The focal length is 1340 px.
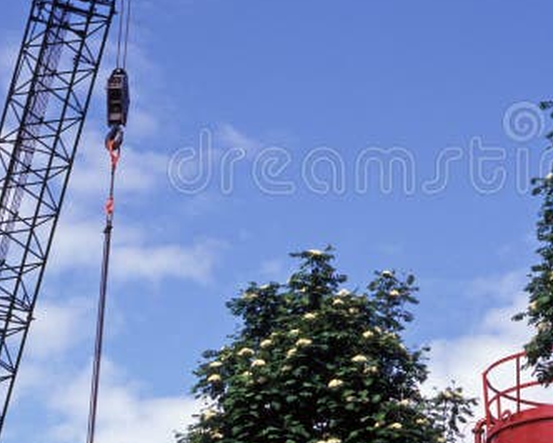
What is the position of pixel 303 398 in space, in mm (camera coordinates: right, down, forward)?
(590, 3707, 28377)

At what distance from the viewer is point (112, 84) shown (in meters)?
47.6

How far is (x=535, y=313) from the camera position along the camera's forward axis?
1941cm

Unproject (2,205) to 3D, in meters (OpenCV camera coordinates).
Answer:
(-11.68, -0.72, 59.07)

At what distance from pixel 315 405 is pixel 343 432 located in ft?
2.77

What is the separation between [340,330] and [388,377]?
4.77ft

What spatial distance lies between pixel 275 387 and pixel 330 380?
1159mm

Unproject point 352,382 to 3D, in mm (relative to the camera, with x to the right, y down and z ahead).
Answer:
(1607, 3390, 28487)

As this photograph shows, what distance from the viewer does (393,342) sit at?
96.1 feet

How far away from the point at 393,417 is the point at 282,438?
2336 mm

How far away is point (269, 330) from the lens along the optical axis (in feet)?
101

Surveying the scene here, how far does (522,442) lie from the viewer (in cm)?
2859

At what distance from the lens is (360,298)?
3019cm

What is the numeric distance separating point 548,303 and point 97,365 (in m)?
26.2

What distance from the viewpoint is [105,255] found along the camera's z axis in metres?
45.0

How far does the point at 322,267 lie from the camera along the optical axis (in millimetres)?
31091

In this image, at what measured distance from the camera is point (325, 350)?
28982 mm
